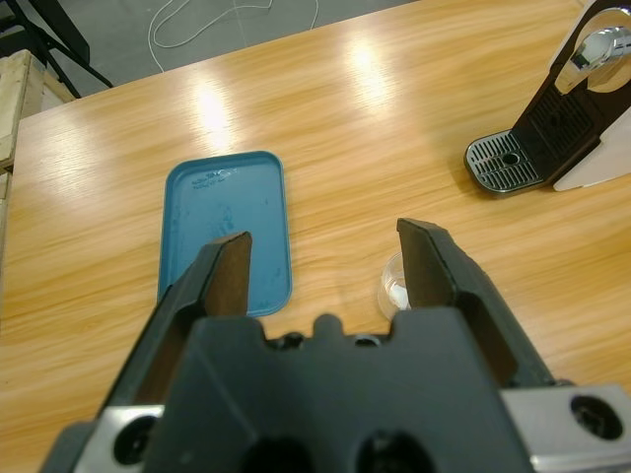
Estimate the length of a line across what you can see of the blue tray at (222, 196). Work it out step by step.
Physical size ≈ 17.0 cm
Edges: (163, 233), (287, 233)
Size in pixels = 287 − 163 = 124 px
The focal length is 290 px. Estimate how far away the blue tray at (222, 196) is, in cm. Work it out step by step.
Depth = focal length × physical size / size in pixels = 290 × 17.0 / 124 = 39.8 cm
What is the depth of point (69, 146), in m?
0.477
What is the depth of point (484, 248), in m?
0.362
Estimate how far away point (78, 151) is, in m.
0.471
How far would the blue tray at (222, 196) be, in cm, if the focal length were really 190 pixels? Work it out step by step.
Depth = focal length × physical size / size in pixels = 190 × 17.0 / 124 = 26.0 cm
